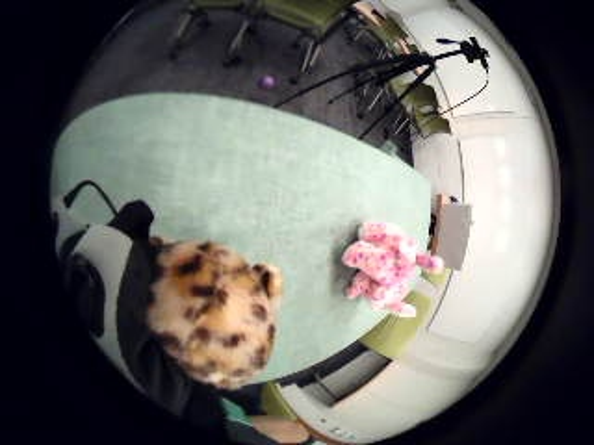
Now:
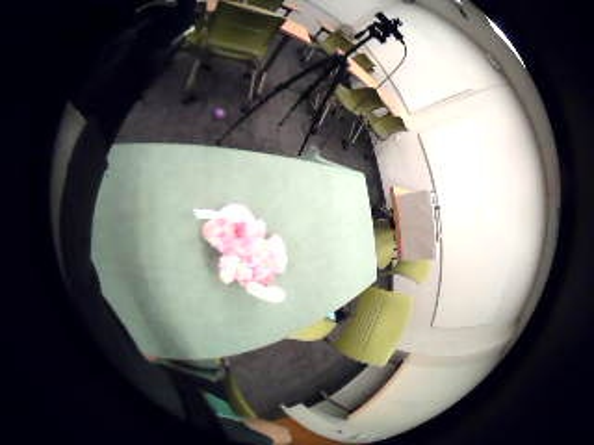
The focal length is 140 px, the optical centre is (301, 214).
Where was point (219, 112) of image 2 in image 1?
[269, 81]
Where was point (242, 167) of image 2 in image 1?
[375, 166]
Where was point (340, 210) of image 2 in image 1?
[419, 218]
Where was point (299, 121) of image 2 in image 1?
[348, 102]
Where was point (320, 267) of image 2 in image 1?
hidden
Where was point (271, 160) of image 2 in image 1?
[393, 161]
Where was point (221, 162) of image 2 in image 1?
[360, 154]
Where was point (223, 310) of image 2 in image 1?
[333, 326]
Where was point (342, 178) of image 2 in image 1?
[422, 186]
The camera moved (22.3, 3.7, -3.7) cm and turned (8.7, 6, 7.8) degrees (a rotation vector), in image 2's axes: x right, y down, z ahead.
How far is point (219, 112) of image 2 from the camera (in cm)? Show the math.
Same point in image 1: (269, 81)
Lens distortion: too large to triangulate
Depth ≈ 82.9 cm
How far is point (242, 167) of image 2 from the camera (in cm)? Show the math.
Same point in image 1: (375, 166)
Lens distortion: too large to triangulate
Depth ≈ 27.9 cm
